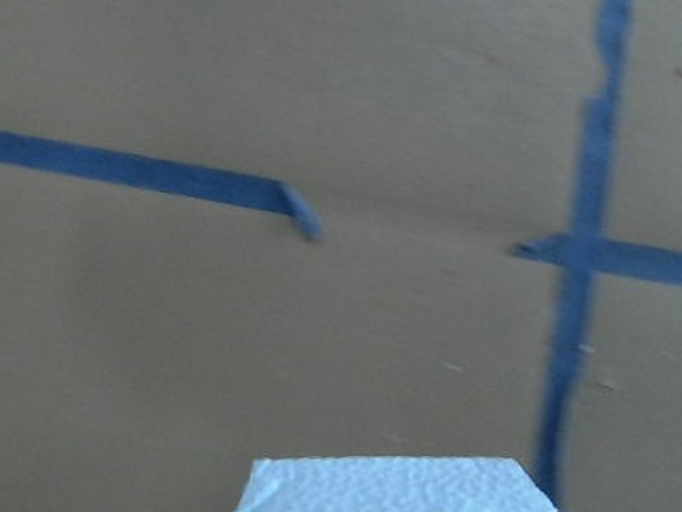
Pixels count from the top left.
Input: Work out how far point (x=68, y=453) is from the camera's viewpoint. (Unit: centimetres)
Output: 24.1 centimetres
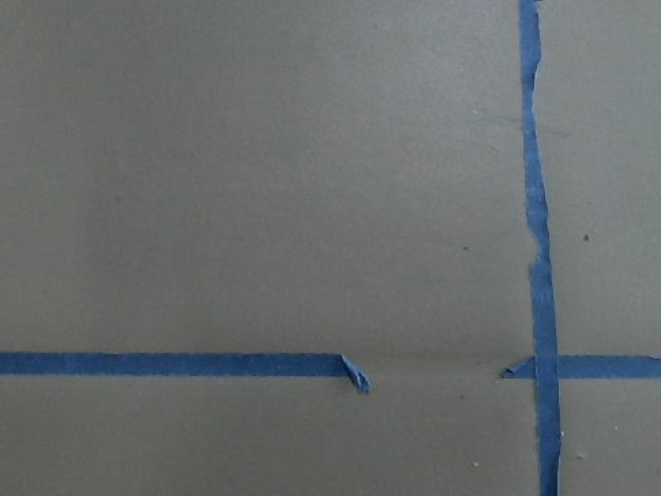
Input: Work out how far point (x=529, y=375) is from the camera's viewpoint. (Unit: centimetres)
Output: 27.3 centimetres
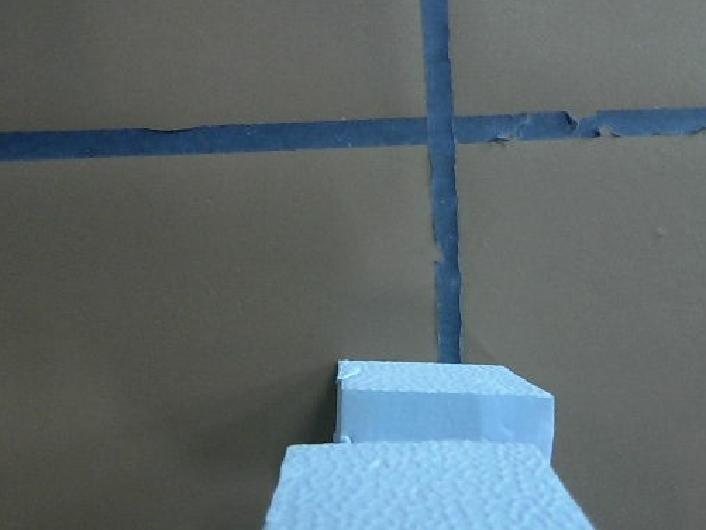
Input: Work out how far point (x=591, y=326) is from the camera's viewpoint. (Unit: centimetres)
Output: 23.8 centimetres
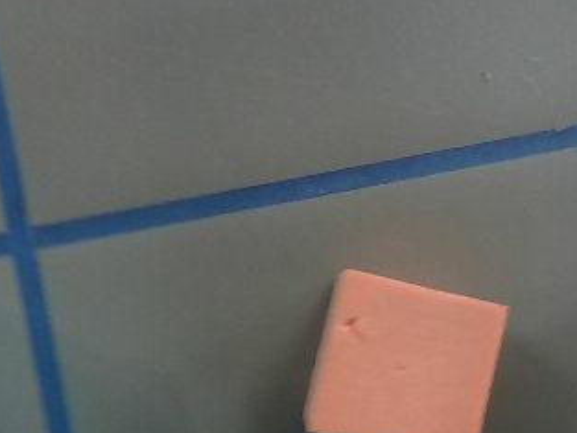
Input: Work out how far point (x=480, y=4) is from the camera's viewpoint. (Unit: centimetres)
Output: 38.3 centimetres
